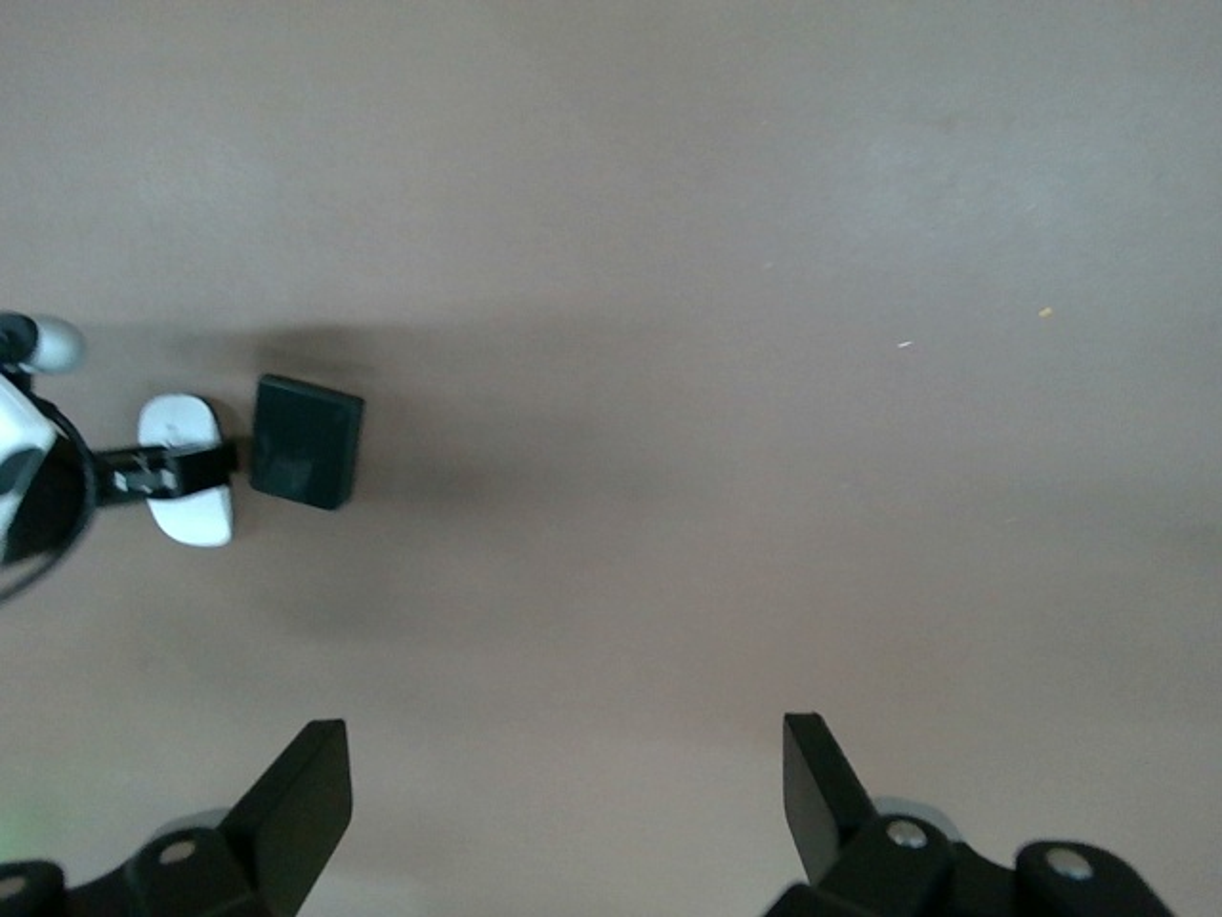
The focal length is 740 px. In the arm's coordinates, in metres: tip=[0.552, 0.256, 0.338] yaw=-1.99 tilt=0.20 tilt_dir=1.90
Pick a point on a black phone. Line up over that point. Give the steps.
Black phone: pixel (308, 425)
Where the gripper would land: (670, 423)
Offset right in the image ~ -0.244 m
Offset up in the image ~ 0.001 m
Image right, in the arm's axes = (cos(yaw), sin(yaw)) = (cos(-1.99), sin(-1.99)) = (-0.407, -0.913)
Image up, in the arm's axes = (-sin(yaw), cos(yaw)) = (0.913, -0.407)
Move = offset right * image right + offset up * image up = -0.244 * (-0.407, -0.913) + 0.001 * (0.913, -0.407) = (0.100, 0.222) m
New position = tip + move = (0.552, 0.256) + (0.100, 0.222) = (0.652, 0.478) m
Distance to move = sqrt(0.100**2 + 0.222**2) = 0.243 m
Already lined up (within 0.02 m)? 0.243 >= 0.02, so no
